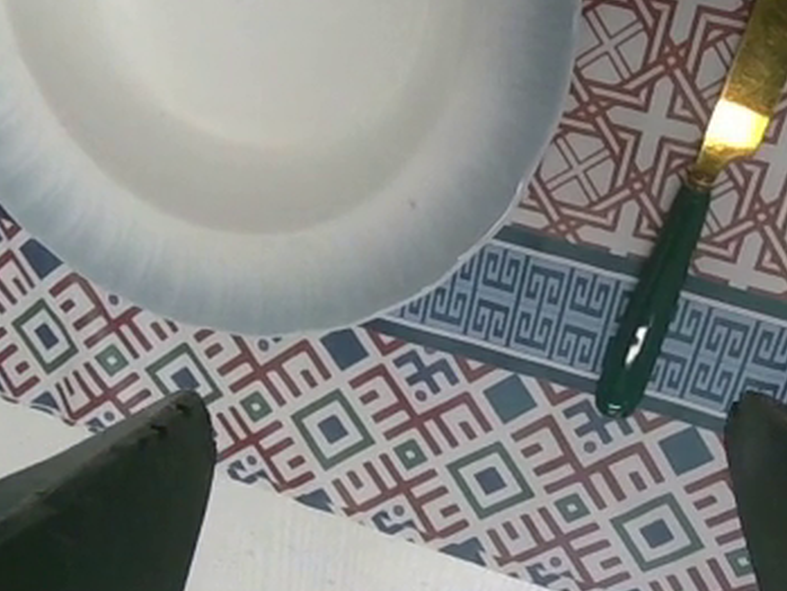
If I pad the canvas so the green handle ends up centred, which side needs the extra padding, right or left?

Right

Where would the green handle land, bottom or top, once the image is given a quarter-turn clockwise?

Bottom

